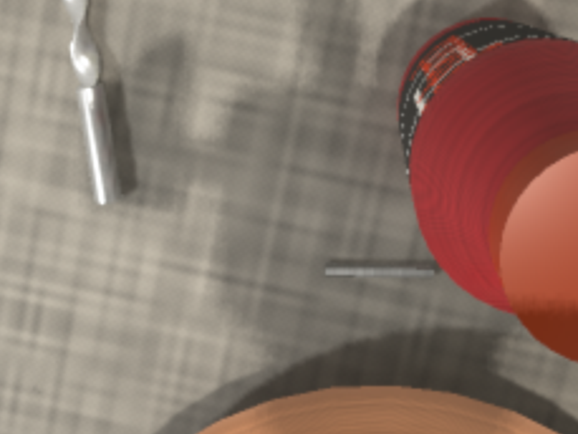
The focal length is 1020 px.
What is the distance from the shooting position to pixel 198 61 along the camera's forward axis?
0.925ft

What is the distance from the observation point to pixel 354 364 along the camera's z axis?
0.299 m

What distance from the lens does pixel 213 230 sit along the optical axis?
293 mm

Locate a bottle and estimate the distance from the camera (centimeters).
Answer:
(574, 208), 13.0 centimeters

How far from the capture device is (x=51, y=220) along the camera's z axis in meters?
0.296

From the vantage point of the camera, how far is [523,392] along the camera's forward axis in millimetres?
297

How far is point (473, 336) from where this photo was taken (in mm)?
294

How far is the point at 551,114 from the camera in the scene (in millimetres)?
152

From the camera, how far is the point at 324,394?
0.277 meters

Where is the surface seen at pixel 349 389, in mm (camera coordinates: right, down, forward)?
(16, 46, 277)
